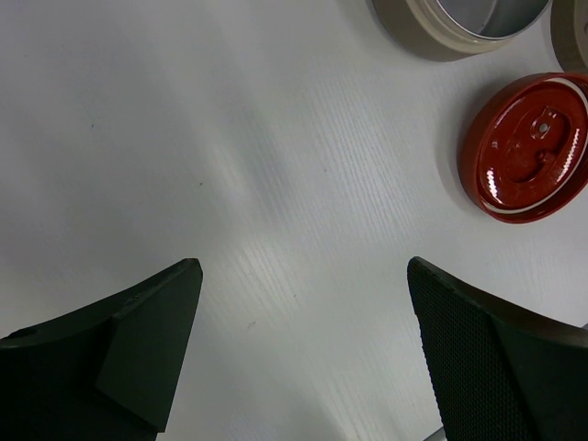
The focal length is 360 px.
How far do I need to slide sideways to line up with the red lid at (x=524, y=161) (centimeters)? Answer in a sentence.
The lateral offset of the red lid at (x=524, y=161) from the gripper fingertips is 18.0 centimeters right.
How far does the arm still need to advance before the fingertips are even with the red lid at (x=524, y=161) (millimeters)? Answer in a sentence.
The axial distance from the jaws to the red lid at (x=524, y=161) is 143 millimeters.
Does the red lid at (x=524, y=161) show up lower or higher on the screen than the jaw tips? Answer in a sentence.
The red lid at (x=524, y=161) is higher in the 2D image.
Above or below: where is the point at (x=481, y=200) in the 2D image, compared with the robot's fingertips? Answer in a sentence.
In the 2D image, the point at (x=481, y=200) is above the robot's fingertips.
